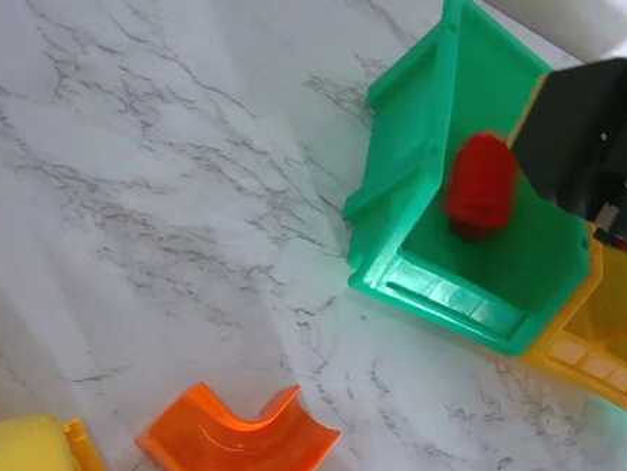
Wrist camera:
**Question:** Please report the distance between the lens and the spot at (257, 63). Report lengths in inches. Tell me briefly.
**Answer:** It's about 13.2 inches away.

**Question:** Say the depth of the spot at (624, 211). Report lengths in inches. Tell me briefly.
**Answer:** Depth: 7.6 inches.

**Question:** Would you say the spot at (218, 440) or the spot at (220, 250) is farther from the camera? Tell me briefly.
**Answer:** The more distant is the spot at (220, 250).

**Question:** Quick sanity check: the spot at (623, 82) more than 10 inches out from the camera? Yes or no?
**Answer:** no

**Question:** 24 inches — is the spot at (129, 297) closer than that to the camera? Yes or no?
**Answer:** yes

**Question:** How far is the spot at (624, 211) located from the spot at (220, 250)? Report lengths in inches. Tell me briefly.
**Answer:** I get 7.0 inches.

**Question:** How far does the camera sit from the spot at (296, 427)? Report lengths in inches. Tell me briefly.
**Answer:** About 10.0 inches from the camera.

